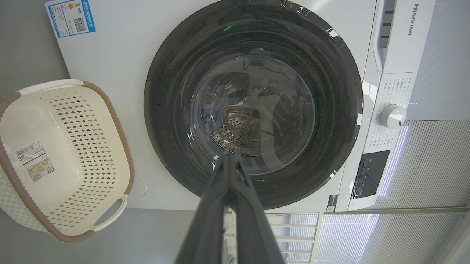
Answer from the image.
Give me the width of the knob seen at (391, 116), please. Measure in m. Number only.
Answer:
0.046
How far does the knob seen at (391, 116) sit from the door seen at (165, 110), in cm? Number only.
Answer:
45.7
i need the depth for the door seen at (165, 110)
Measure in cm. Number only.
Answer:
36.8
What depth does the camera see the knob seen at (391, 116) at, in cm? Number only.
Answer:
34.6
